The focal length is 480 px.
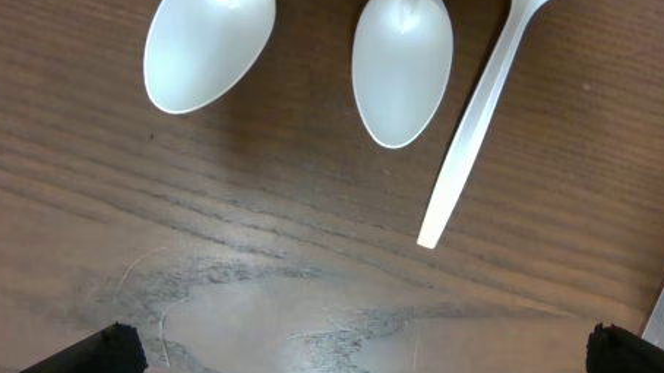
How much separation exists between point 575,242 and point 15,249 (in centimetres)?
23.1

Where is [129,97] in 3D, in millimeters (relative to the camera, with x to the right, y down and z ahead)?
(-76, -34, 183)

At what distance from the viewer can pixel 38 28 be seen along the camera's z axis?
0.177 meters

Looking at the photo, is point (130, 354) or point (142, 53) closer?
point (130, 354)

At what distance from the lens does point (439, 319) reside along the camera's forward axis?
0.206 m

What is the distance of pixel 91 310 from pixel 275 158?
9.8 centimetres

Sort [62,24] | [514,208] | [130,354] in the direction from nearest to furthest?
1. [130,354]
2. [62,24]
3. [514,208]

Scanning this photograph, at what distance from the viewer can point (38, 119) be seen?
0.600ft

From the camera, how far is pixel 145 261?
0.640 ft

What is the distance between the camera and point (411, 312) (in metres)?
0.204

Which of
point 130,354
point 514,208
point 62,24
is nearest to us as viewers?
point 130,354

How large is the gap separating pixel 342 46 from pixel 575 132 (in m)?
0.103

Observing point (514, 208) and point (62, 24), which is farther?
point (514, 208)

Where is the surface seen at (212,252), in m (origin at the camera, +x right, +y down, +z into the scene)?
(-0.048, 0.027, 0.196)

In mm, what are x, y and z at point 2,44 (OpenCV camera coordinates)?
(-119, -51, 177)

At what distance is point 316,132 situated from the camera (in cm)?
18.8

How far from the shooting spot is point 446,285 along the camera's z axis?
0.203m

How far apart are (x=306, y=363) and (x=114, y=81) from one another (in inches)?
5.43

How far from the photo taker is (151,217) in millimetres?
192

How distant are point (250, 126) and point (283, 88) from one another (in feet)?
0.063

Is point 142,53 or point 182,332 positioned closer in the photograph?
point 142,53

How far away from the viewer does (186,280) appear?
7.77 inches

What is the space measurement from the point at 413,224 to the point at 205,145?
8.9cm
